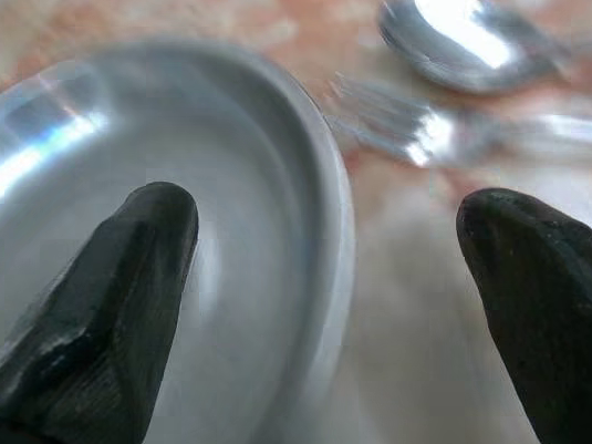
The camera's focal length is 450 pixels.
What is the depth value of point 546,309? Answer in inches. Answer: 2.8 inches
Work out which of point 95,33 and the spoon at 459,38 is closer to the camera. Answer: The spoon at 459,38
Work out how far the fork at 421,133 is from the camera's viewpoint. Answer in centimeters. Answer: 13.6 centimeters
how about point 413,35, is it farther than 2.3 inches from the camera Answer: Yes
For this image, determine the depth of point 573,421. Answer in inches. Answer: 2.6 inches
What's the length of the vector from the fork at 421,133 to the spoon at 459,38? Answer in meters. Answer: 0.032 meters
